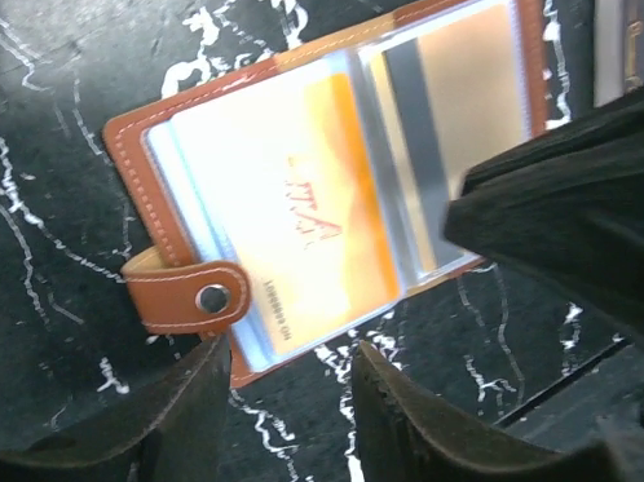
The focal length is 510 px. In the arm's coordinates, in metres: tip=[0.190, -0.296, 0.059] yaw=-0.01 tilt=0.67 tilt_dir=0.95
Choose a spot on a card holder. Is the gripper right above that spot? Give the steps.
Card holder: pixel (287, 241)
Where the gripper would land: (252, 313)
Gap right in the image ~ 0.014 m
Gap up in the image ~ 0.024 m
Image right, in the arm's axes = (cos(yaw), sin(yaw)) = (cos(-0.01), sin(-0.01)) = (1.000, -0.010)
Image up, in the arm's axes = (-sin(yaw), cos(yaw)) = (0.010, 1.000)
Move = gap right * image right + gap up * image up = 0.014 * (1.000, -0.010) + 0.024 * (0.010, 1.000) = (0.014, 0.024) m
Target = tip + move = (0.190, -0.296) + (0.014, 0.024) = (0.204, -0.272) m
Distance to move = sqrt(0.014**2 + 0.024**2) = 0.028 m
Lined up (within 0.02 m)? 0.028 >= 0.02, so no
